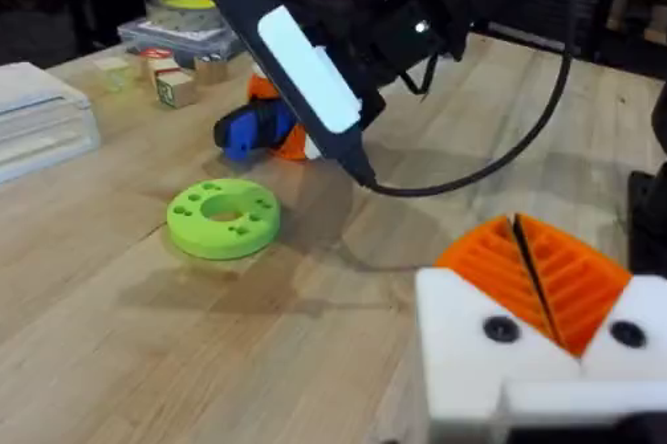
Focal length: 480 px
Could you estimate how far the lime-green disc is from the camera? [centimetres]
41.8 cm.
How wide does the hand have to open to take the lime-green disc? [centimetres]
8.5 cm.
